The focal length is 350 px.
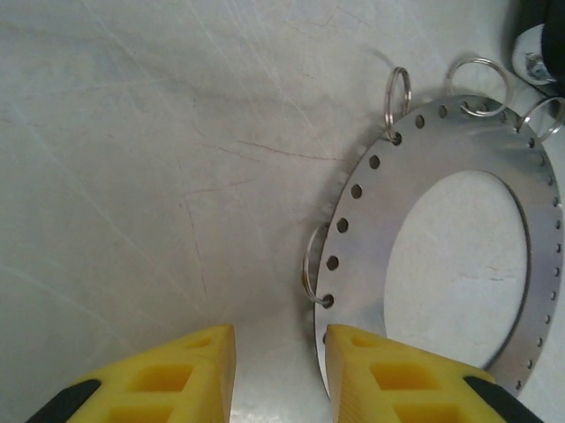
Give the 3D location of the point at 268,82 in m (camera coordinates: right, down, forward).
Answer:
(-0.002, -0.036, 0.097)

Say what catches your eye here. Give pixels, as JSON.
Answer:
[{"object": "keyring", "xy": [307, 271]}]

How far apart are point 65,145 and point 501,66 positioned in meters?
0.156

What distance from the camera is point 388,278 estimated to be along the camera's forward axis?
4.72 inches

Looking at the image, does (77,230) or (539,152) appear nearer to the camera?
(77,230)

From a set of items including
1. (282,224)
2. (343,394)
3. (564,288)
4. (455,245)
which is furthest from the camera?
(564,288)

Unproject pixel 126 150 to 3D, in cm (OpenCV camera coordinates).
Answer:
(-3.6, -1.5, 8.3)

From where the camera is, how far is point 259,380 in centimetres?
10.2

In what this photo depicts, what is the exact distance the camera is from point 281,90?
98mm

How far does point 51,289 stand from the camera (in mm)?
78

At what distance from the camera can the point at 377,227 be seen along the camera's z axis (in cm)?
11.5

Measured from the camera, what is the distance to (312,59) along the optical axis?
4.02 inches

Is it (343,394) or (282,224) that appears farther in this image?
(282,224)

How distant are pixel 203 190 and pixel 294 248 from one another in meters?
0.032

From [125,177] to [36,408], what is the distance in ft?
0.185

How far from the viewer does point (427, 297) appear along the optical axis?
0.128 meters

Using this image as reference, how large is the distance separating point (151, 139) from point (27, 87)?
2.7 centimetres

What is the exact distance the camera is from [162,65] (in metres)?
0.085
